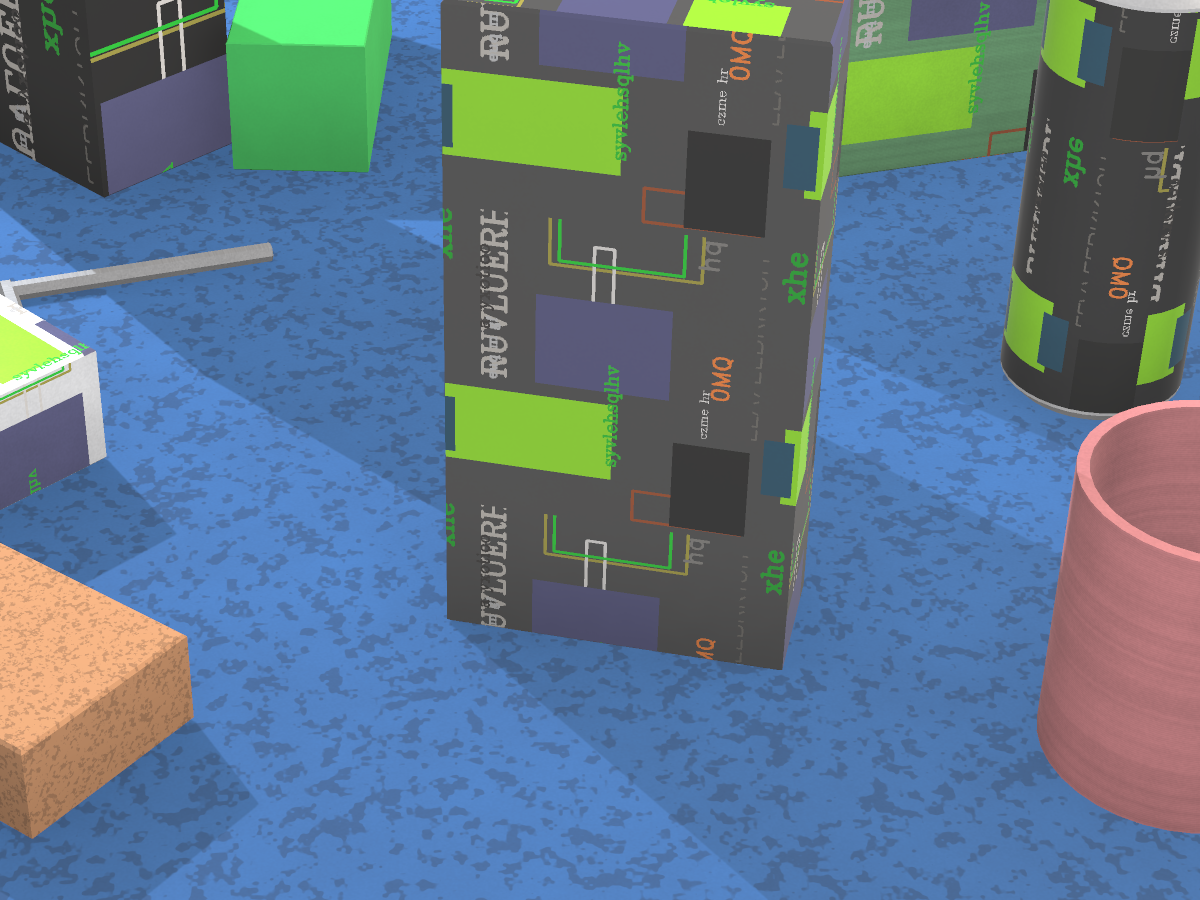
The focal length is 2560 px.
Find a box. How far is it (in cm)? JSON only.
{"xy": [637, 313], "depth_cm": 59.2}
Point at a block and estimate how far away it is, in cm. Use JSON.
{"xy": [306, 83], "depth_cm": 83.8}
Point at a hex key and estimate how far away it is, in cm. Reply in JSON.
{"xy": [135, 272], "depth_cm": 79.0}
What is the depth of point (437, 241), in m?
0.819
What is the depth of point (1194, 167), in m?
0.696
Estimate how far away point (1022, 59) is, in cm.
85.9
